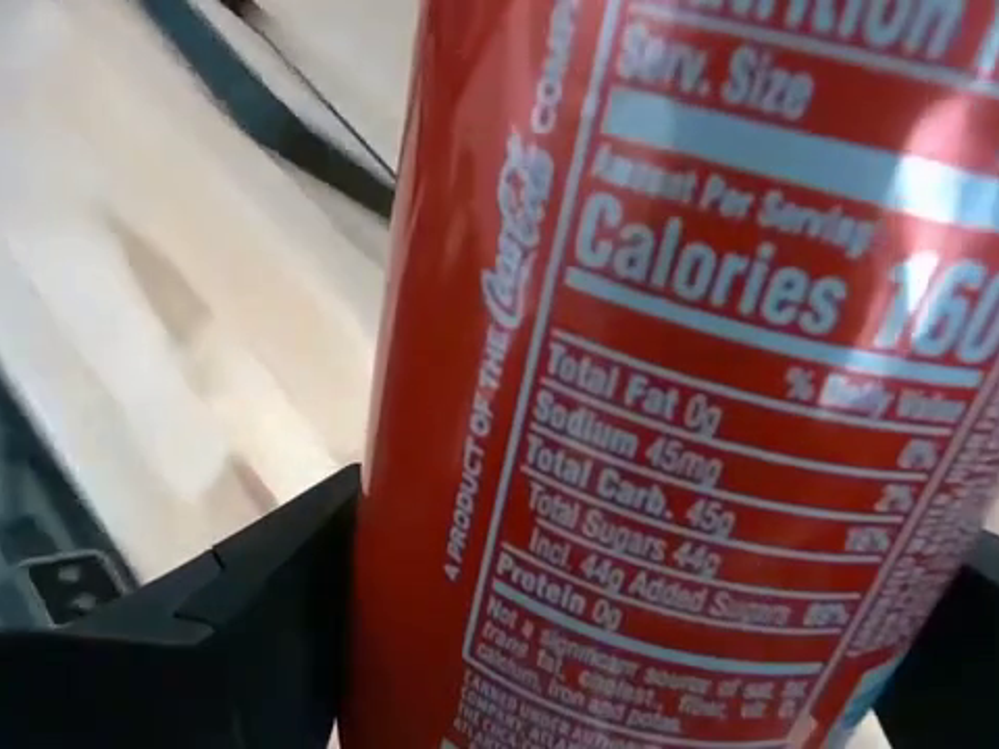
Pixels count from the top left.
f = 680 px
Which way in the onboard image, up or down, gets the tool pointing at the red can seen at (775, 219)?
up

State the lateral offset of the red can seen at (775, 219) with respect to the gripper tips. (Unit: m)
0.006 to the right

